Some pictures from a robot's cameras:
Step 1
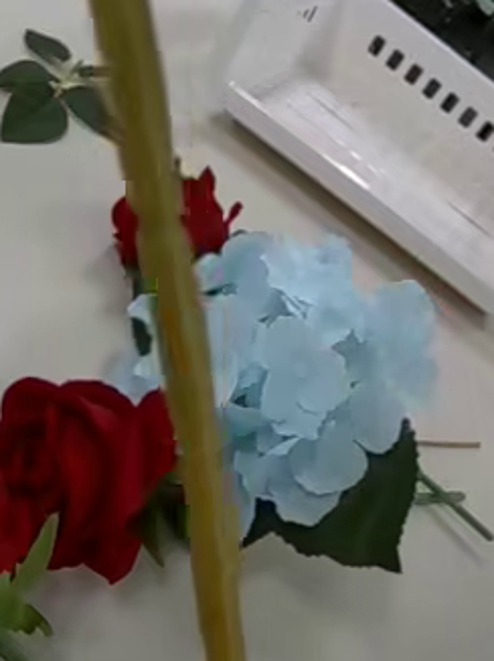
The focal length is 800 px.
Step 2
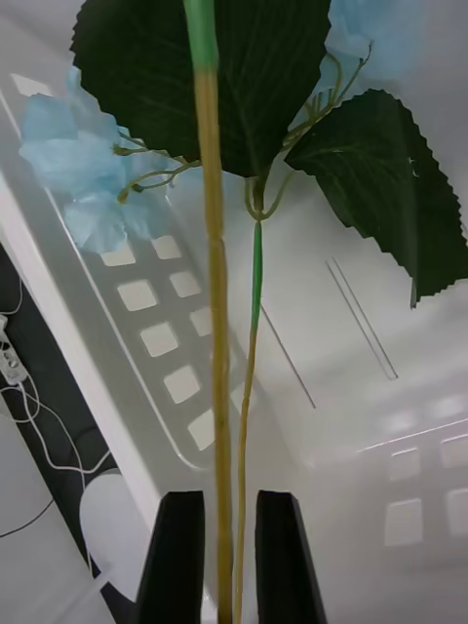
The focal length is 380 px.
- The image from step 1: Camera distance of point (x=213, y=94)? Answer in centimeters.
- Point (x=213, y=94) sits about 74.8 centimeters away.
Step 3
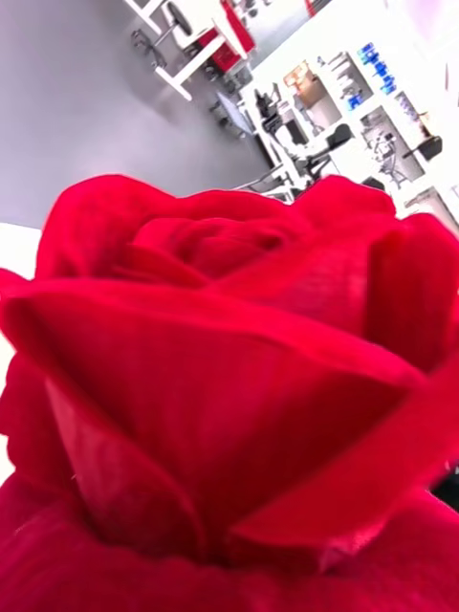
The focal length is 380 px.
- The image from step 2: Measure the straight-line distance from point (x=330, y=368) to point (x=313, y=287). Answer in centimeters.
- Best guess: 4.9 centimeters.
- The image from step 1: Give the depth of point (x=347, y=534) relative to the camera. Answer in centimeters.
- I'd say 34.4 centimeters.
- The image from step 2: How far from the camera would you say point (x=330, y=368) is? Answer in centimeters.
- Depth: 22.5 centimeters.
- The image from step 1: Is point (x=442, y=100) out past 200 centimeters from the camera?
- No.
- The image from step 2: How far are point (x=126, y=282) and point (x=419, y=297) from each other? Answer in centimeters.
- I get 14.8 centimeters.
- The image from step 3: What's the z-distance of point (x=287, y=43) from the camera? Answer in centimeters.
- 536.8 centimeters from the camera.
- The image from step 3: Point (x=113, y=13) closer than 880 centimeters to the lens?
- Yes.
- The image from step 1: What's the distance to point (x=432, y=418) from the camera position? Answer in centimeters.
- About 56.2 centimeters.
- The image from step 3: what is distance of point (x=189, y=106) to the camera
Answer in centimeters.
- 409.7 centimeters or so.
